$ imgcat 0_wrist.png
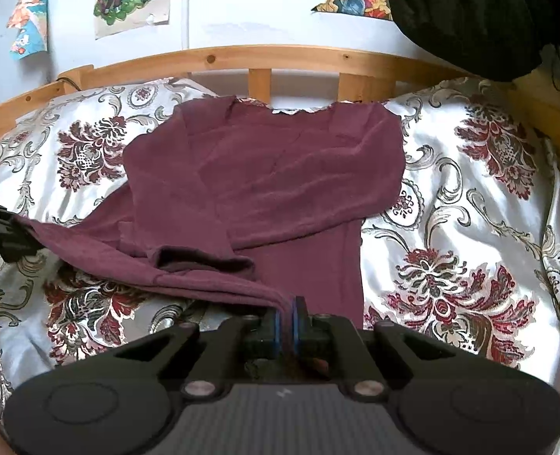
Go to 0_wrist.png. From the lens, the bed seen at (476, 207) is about 28 cm away.
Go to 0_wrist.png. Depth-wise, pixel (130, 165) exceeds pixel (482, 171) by 8 cm.
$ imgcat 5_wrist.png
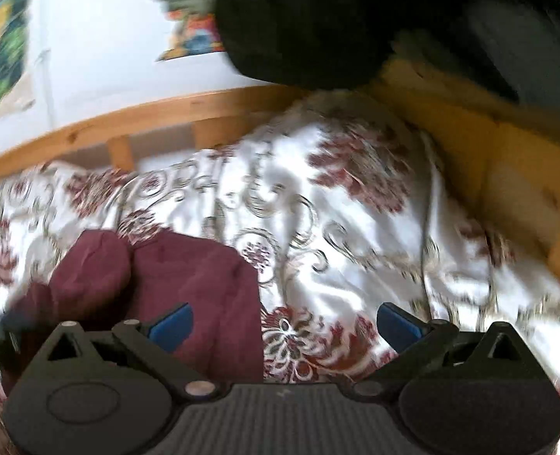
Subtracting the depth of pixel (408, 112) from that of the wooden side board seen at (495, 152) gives -15 cm.
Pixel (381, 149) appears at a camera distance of 38 cm.
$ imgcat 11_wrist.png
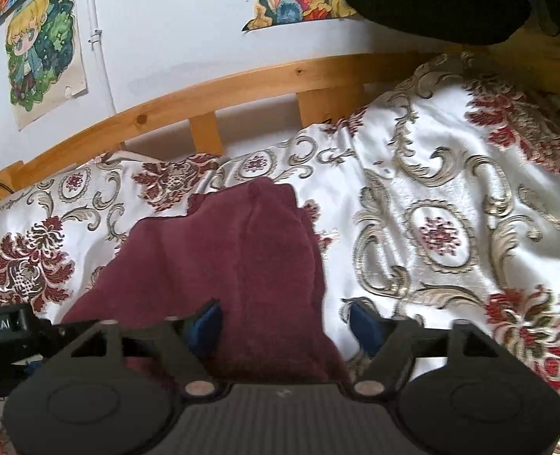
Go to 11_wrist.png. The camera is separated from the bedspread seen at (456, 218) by 23 cm.
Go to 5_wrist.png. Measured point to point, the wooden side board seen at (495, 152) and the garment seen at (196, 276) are 39 cm apart.
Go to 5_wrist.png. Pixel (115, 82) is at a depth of 50 cm.
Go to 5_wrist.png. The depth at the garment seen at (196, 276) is 32 cm.
